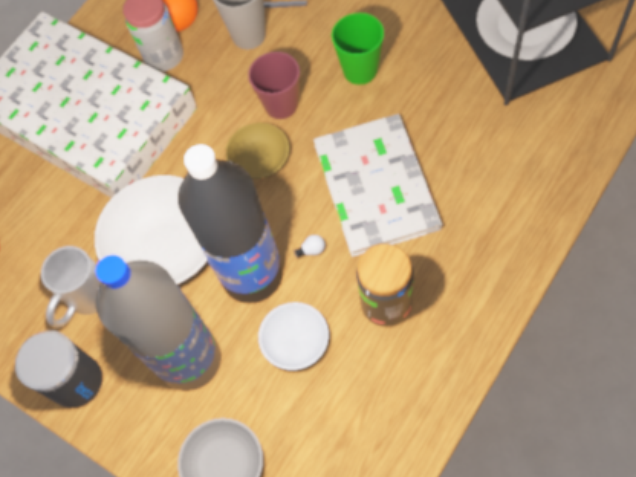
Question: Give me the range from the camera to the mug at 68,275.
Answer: 110.8 centimeters

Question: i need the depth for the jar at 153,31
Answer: 118.1 centimeters

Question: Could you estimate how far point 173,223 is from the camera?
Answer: 114.7 centimeters

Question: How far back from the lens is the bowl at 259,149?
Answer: 118.6 centimeters

